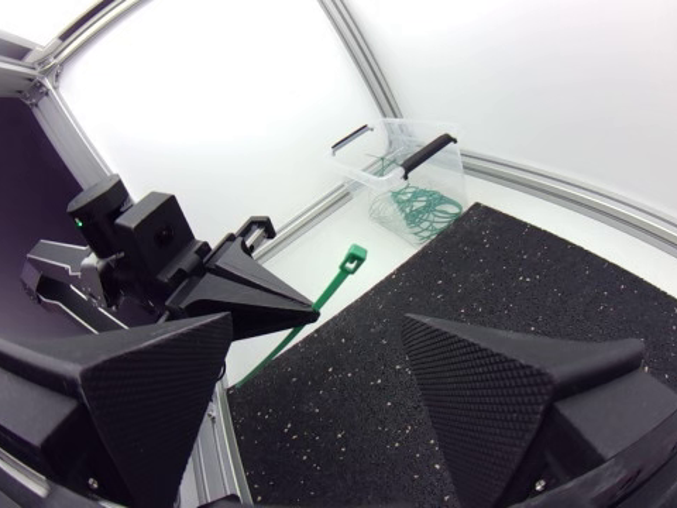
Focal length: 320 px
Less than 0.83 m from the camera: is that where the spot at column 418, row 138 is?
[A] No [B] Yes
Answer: [B] Yes
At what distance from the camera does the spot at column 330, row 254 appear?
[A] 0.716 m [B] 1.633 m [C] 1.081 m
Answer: [A] 0.716 m
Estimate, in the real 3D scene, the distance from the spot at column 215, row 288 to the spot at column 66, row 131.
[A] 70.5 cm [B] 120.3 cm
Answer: [A] 70.5 cm
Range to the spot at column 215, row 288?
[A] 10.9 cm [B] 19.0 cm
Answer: [B] 19.0 cm
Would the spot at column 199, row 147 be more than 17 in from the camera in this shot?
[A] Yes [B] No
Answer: [A] Yes
